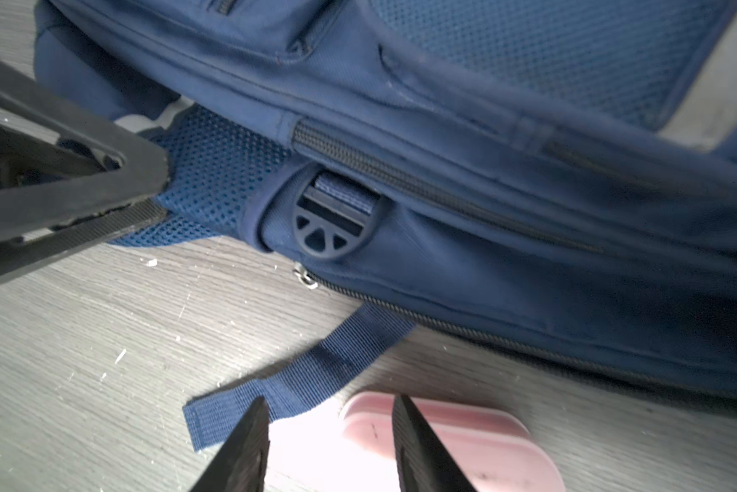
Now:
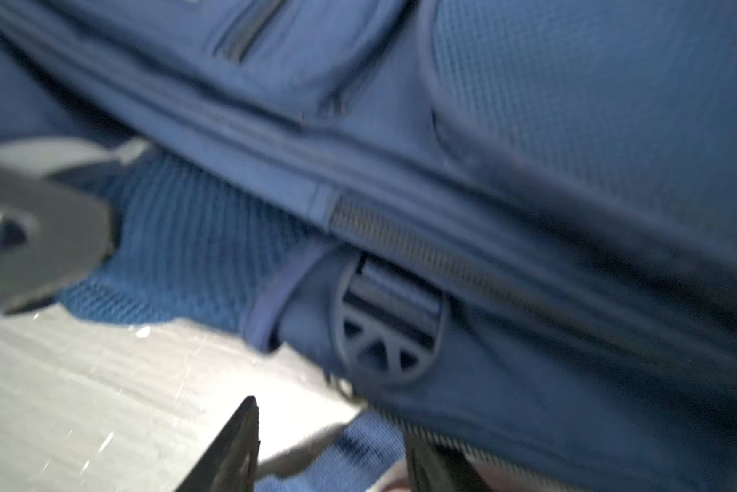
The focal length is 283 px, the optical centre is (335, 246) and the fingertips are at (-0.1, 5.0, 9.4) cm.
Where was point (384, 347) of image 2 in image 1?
[323, 234]
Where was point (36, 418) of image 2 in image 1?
[63, 337]
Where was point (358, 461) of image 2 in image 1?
[329, 366]
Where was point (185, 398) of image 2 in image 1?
[186, 319]
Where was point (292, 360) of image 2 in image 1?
[279, 284]
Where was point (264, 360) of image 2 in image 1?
[254, 284]
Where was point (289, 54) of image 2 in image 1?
[262, 3]
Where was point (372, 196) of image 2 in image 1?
[323, 119]
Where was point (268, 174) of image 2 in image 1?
[249, 108]
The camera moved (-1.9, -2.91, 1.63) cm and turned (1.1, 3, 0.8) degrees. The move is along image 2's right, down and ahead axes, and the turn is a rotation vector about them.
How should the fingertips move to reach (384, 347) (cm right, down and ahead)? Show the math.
Match in image 1: (323, 234)
Lens distortion: small
Corrected for the turn = (323, 234) rotated by (-1.1, -3, -0.8) degrees = (308, 240)
Disparity in y = 240 - 347 = -107 px
Pixels from centre = 240 - 246 = -6 px
Depth = (focal length * move down - pixels from centre * move ahead) / disparity = (283 * (-2.91) - (-6) * 1.63) / (-107) = (-823.53 - (-9.78)) / (-107) = -813.75 / (-107) = 7.6 cm
Right of the camera: about 1.3 cm
Down from the camera: about 2.5 cm
From the fingertips = (right, down, depth) - fingertips = (1.3, 2.5, 7.6) - (-0.1, 5.0, 9.4) = (1.4, -2.5, -1.8) cm
Is that point where the fingertips would close? no
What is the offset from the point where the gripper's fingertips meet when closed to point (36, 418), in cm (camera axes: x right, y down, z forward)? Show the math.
Match in image 1: (63, 337)
Lens distortion: small
Corrected for the turn = (63, 337) rotated by (-1.1, -3, -0.8) degrees = (32, 352)
Disparity in y = 352 - 418 = -66 px
Pixels from centre = 352 - 246 = 106 px
Depth = (focal length * move down - pixels from centre * move ahead) / disparity = (283 * (-2.91) - 106 * 1.63) / (-66) = (-823.53 - 172.78) / (-66) = -996.31 / (-66) = 15.1 cm
Right of the camera: about -16.0 cm
Down from the camera: about 8.6 cm
From the fingertips = (right, down, depth) - fingertips = (-16.0, 8.6, 15.1) - (-0.1, 5.0, 9.4) = (-15.9, 3.6, 5.7) cm
Is that point where the fingertips would close? no
